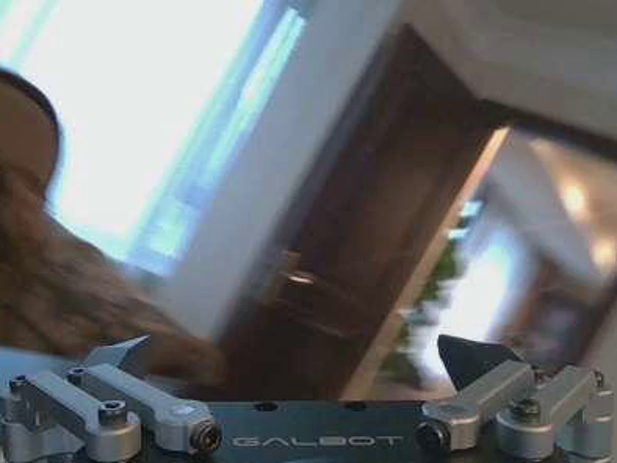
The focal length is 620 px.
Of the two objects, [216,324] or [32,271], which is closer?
[32,271]

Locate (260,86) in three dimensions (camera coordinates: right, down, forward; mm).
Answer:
(-223, -667, 2809)

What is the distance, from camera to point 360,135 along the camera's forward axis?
2.439 meters

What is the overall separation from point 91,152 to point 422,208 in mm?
1410

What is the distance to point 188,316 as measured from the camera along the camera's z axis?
2.499m

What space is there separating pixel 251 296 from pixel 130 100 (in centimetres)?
92.2

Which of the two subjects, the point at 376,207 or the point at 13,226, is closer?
the point at 13,226

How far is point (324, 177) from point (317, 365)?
0.792 metres

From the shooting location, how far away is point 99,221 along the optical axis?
248.8cm

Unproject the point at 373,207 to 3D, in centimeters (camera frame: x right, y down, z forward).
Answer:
(26.7, -10.3, 260.6)

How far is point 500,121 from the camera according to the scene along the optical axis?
2.789 metres

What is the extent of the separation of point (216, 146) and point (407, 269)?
3.307 feet

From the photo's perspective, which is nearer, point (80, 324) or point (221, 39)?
point (80, 324)

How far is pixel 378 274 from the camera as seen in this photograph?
2.695 metres

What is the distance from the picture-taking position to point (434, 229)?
2773mm

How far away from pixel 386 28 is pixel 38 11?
1293mm

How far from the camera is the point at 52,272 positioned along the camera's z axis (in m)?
1.587

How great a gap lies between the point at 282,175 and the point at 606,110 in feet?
4.480

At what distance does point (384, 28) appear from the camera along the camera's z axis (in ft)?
7.917

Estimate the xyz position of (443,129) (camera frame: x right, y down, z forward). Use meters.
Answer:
(0.580, -0.445, 2.698)

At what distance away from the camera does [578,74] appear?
2677 millimetres
